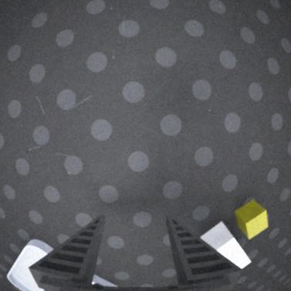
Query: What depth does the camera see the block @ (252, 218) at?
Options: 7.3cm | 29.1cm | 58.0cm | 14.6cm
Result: 14.6cm
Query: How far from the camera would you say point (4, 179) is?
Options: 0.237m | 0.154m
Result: 0.154m
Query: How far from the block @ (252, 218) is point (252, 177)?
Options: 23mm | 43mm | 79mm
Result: 43mm
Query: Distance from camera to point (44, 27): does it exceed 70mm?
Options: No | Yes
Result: Yes
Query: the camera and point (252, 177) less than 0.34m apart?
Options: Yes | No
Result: Yes
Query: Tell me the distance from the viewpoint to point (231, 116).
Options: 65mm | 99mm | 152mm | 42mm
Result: 152mm
